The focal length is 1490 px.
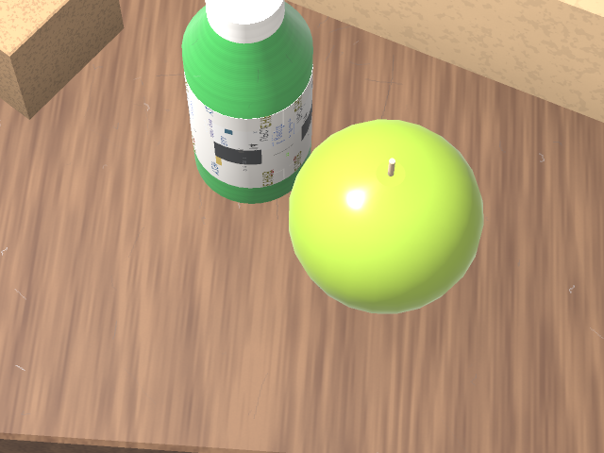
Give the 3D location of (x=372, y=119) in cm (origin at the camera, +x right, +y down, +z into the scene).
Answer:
(3.2, -4.9, 67.6)

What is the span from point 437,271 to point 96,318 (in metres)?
0.150

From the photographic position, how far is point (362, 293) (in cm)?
59.0

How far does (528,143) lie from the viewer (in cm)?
67.1

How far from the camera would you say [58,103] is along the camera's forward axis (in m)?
0.679

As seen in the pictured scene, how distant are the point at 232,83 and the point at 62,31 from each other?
0.371ft

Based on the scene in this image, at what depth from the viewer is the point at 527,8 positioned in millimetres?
629

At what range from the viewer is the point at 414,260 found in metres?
0.578

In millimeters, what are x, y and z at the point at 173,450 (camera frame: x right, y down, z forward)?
(-53, 92, 608)

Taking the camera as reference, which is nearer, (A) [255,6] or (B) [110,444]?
(A) [255,6]

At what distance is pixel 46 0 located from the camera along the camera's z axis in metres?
0.639

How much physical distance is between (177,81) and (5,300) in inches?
5.13

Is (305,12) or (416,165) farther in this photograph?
(305,12)

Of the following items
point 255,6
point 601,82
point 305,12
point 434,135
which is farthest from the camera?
point 305,12

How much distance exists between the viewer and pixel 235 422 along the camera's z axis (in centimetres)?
61.2

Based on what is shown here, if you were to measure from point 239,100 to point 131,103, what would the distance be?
0.373 ft

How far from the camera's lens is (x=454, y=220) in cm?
58.3
